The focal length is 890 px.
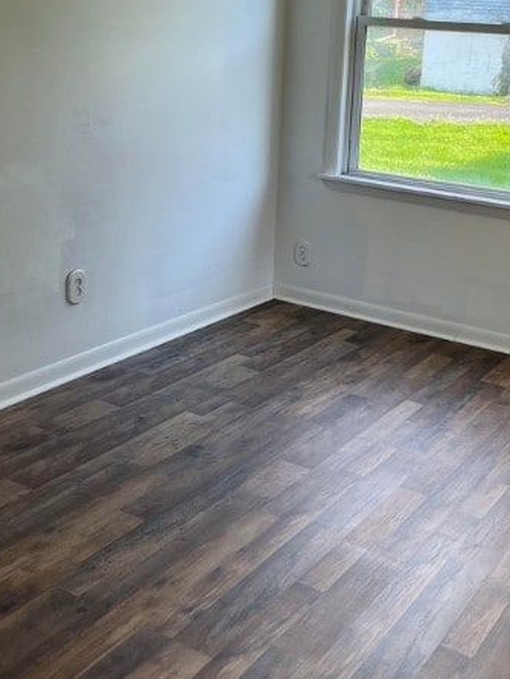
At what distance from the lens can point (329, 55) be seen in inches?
161

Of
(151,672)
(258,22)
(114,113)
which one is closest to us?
(151,672)

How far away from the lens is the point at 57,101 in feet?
10.2

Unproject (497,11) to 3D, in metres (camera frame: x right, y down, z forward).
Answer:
(1.04, -1.41, 3.65)

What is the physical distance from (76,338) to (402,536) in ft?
5.10

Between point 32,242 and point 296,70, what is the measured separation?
5.59 feet

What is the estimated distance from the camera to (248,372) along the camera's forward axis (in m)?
3.62

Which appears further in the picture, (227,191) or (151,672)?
(227,191)

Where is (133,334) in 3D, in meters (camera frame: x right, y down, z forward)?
(-0.50, -0.03, 3.76)

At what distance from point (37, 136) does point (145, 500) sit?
1.31 m

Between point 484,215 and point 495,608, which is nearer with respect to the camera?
point 495,608

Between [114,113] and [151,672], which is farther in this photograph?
[114,113]

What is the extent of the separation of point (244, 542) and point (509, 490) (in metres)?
0.90

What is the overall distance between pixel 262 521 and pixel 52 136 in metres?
1.54

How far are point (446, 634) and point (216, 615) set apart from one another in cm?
55

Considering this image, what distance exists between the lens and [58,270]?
10.9ft

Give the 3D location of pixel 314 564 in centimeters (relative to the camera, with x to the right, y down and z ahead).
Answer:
(16, 59, 240)

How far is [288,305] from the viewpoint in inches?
176

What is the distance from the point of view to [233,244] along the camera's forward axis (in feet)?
13.8

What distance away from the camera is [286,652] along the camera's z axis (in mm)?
2076

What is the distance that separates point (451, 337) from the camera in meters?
4.10

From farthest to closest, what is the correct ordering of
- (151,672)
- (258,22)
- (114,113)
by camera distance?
(258,22)
(114,113)
(151,672)

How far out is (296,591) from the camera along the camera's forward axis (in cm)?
229
